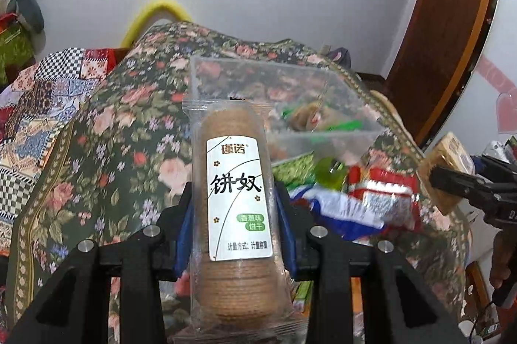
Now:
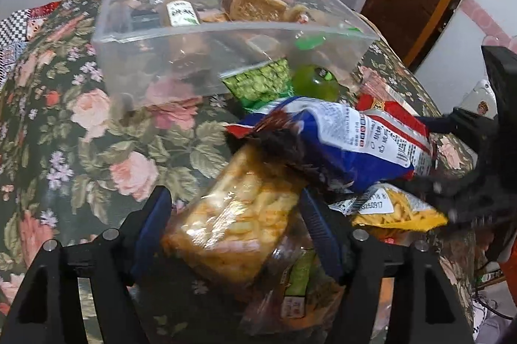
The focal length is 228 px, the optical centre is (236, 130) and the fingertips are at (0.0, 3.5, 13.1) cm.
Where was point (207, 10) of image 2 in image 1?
[256, 99]
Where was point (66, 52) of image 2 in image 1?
[145, 120]
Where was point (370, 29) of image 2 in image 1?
[383, 113]
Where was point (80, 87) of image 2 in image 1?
[163, 154]
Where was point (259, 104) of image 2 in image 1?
[291, 186]
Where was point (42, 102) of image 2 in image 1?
[129, 159]
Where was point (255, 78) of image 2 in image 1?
[290, 168]
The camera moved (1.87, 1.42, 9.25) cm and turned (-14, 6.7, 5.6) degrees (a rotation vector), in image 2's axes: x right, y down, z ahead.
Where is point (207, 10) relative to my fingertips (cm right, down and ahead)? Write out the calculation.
Same point in image 1: (256, 99)
Lens distortion: too large to triangulate
Estimated depth: about 26.8 cm
Right of the camera: about -3.9 cm
Down from the camera: about -15.7 cm
From the fingertips = (right, down, depth) - fingertips = (-3.9, -15.7, 26.8) - (0.0, 3.5, 13.1) = (-3.9, -19.2, 13.7) cm
Is that point where the fingertips would close? no
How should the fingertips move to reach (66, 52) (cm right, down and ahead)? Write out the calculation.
Same point in image 1: (145, 120)
Lens distortion: too large to triangulate
Estimated depth: about 18.8 cm
Right of the camera: about -18.8 cm
Down from the camera: about -8.6 cm
From the fingertips = (right, down, depth) - fingertips = (-18.8, -8.6, 18.8) - (0.0, 3.5, 13.1) = (-18.8, -12.1, 5.7) cm
Is that point where the fingertips would close? no
